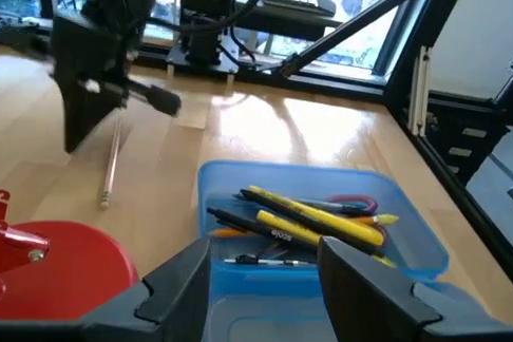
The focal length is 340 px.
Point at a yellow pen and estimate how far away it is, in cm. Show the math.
Location: (361, 231)
Edge pixels: (249, 187), (383, 240)
Size in the image = sqrt((383 - 249)**2 + (240 - 187)**2) = 144 px
True size ~ 14.1 cm
Depth = focal length * true size / size in the image = 340 * 14.1 / 144 = 33.3 cm
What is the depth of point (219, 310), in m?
0.266
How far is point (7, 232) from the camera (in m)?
0.191
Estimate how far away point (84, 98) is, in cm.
33.5
